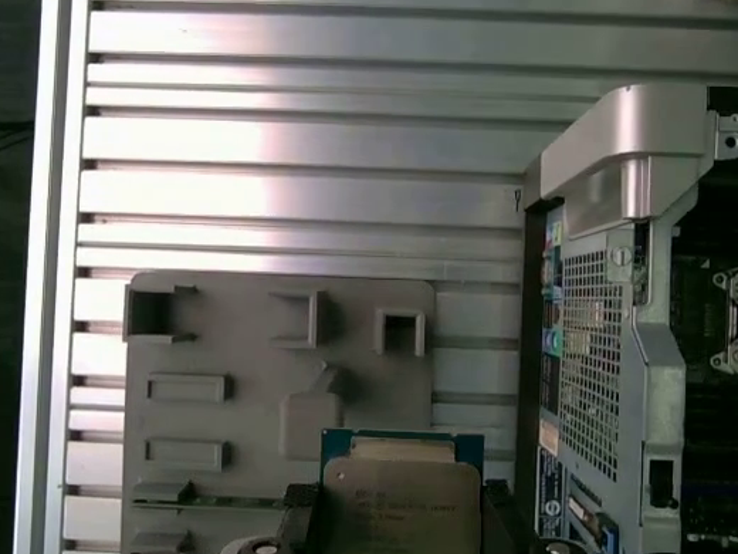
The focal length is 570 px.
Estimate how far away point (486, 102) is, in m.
0.409
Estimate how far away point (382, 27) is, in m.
0.412
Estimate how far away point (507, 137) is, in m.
0.408
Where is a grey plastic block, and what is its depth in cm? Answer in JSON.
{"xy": [317, 354], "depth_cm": 40.0}
